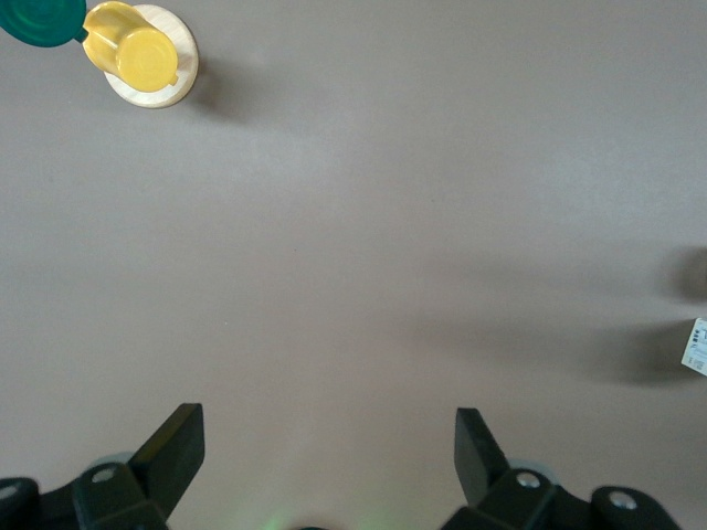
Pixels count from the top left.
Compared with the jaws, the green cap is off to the left.
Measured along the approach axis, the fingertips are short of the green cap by 19.2cm.
